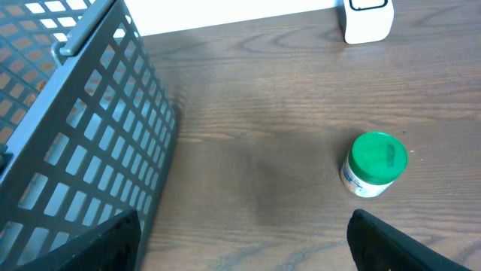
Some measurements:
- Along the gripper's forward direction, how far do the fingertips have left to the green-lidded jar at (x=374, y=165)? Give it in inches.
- 7 inches.
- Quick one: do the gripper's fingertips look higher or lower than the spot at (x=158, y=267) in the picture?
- Higher.
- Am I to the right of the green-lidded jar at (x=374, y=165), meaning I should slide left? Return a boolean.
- False
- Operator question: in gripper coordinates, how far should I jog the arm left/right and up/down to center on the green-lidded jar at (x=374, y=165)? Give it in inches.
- Right 6 inches; down 4 inches.
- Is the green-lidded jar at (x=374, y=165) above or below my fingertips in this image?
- Above.
